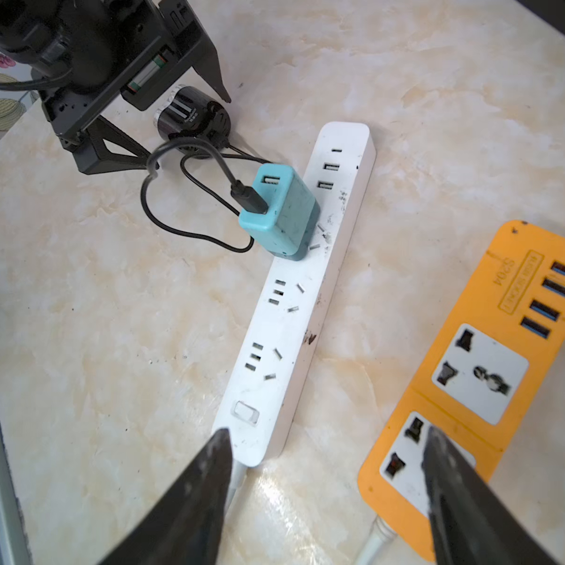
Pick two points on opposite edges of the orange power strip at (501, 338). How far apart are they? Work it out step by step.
True size ≈ 15.8 cm
Edge pixels: (393, 528), (560, 236)
Apparent size = sqrt((560 - 393)^2 + (528 - 236)^2) = 336 px
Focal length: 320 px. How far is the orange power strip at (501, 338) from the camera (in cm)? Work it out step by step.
Depth = focal length * true size / apparent size = 320 * 15.8 / 336 = 15.0 cm
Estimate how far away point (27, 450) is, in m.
0.269
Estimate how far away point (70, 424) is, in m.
0.263
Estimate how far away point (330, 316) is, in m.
0.222
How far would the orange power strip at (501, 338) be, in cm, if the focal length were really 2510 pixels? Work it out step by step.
Depth = focal length * true size / apparent size = 2510 * 15.8 / 336 = 118.0 cm
